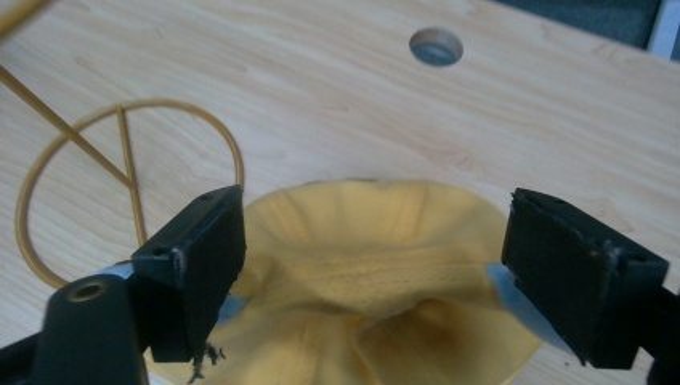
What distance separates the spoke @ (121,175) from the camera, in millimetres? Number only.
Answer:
238
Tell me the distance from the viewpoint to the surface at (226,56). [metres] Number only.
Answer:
0.314
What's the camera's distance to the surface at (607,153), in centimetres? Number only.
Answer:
27.8
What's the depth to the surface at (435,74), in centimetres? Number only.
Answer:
30.9
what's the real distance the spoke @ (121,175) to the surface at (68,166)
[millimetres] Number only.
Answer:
65
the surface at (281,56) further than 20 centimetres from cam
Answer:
yes
